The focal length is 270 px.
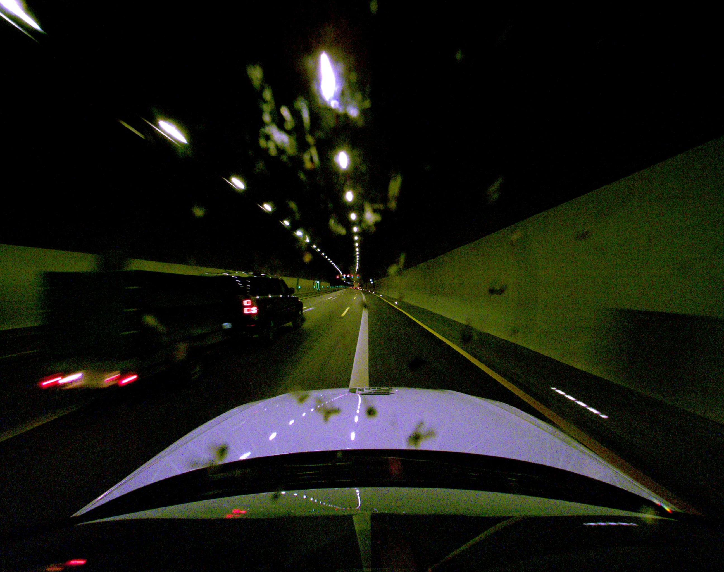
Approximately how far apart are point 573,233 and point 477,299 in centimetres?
486

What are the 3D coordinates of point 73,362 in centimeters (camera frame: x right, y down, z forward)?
(-293, 77, 271)

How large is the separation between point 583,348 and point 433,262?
35.7 ft

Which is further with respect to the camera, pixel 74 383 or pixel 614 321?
pixel 614 321

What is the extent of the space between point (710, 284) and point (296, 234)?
1216 inches

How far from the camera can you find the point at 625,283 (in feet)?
13.6

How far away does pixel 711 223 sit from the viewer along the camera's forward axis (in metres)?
3.03

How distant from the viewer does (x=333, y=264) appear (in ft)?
246

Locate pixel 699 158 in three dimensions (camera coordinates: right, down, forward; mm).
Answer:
(3682, -1373, 3000)

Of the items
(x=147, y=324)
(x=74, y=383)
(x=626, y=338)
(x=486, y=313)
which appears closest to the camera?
(x=74, y=383)

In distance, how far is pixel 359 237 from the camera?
103ft

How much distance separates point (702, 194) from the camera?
10.0 feet

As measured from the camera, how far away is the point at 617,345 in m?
4.17

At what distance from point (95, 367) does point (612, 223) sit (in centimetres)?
711

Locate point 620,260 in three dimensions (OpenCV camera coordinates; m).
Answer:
(3.91, -0.36, 4.19)

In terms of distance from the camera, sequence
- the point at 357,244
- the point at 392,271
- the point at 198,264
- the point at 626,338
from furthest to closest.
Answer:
the point at 357,244
the point at 392,271
the point at 198,264
the point at 626,338

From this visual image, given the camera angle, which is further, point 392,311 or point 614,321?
point 392,311

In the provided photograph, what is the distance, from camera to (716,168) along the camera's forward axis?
290cm

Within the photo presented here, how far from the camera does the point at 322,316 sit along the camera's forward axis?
1350 centimetres

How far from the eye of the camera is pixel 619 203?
4027 mm

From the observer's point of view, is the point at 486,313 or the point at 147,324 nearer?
the point at 147,324

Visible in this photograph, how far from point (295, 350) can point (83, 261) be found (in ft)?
41.6

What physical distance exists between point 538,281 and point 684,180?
3277 mm
